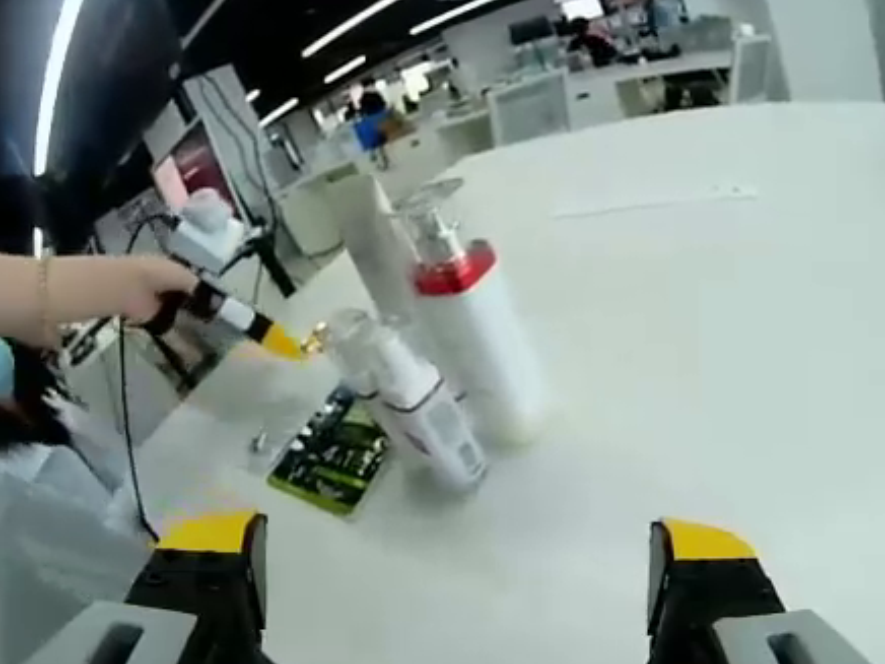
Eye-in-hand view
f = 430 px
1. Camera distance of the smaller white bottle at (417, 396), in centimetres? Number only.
21.0
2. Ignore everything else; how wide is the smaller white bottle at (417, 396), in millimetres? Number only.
34
